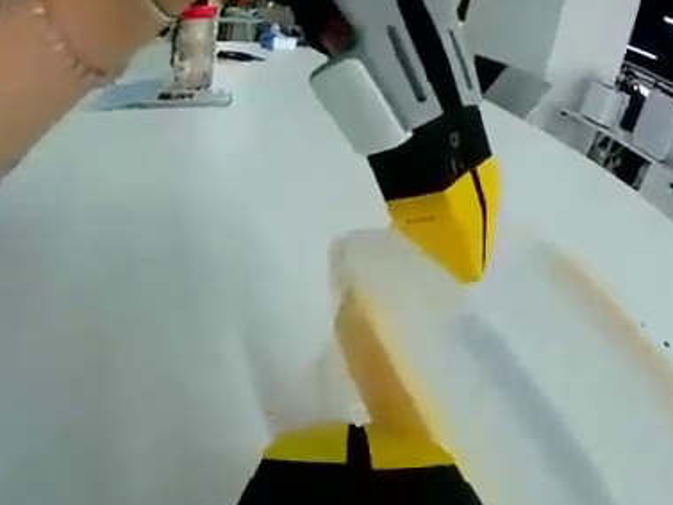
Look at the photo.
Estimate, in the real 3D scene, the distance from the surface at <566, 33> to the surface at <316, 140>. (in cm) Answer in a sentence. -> The direct distance between the surface at <566, 33> and the surface at <316, 140> works out to 271.1 cm.
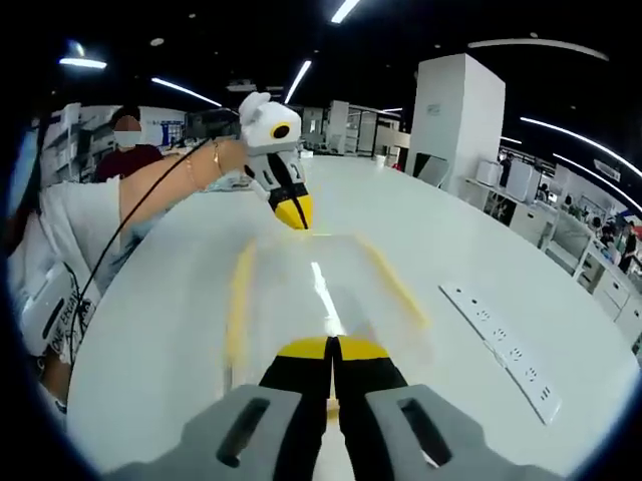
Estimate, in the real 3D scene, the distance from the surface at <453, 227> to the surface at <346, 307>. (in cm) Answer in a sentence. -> The direct distance between the surface at <453, 227> and the surface at <346, 307> works out to 45.7 cm.
